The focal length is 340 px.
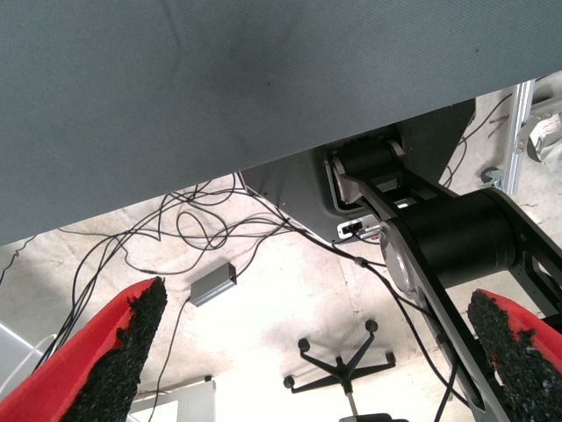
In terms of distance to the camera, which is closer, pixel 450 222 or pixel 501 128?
pixel 450 222

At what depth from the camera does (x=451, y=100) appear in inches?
7.39

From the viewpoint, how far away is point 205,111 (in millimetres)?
168

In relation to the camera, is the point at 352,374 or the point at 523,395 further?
the point at 352,374

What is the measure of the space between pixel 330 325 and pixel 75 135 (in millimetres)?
1819

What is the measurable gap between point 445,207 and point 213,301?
127.7 centimetres

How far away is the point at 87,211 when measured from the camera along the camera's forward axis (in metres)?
0.189

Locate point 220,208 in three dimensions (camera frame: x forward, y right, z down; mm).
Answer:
(1279, -247, -21)

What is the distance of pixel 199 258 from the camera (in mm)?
1402

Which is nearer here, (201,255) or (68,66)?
(68,66)

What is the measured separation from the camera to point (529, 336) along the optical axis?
0.075 meters

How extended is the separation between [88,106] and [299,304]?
160.7 cm

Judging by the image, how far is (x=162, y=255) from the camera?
1360 mm

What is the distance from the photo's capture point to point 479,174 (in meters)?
1.389

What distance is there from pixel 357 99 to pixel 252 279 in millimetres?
1398

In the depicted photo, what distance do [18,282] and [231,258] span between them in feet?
2.706

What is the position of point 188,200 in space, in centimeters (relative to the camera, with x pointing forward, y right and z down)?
(123.4, -35.6, -4.9)

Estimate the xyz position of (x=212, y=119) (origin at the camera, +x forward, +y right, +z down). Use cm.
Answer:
(17.1, -3.7, -4.8)

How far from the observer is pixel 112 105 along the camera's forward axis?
159 mm

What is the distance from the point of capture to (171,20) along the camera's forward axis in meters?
0.143

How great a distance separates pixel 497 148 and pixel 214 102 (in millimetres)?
1457

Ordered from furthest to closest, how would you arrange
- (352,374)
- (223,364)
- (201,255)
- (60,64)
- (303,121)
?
(352,374) > (223,364) > (201,255) > (303,121) > (60,64)

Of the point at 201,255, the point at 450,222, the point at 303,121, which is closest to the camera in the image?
the point at 303,121
